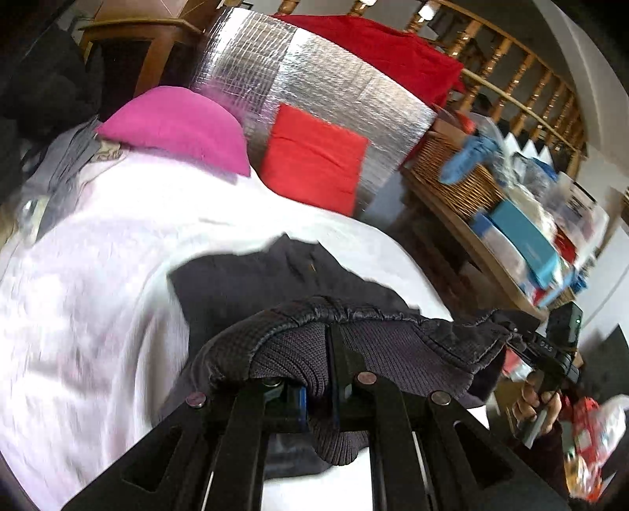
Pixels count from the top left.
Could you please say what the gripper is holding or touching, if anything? The gripper is holding a dark piece of clothing with ribbed and quilted parts.
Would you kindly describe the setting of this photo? It appears to be a cluttered bedroom, with a bed covered in white bedding.
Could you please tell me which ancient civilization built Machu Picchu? Machu Picchu was built by the Inca civilization in the 15th century.
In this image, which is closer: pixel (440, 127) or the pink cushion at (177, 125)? The pink cushion at (177, 125)
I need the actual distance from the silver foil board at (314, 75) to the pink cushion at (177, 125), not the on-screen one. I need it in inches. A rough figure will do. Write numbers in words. Twenty-four inches
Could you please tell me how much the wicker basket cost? Sorry, the photo can't tell me.
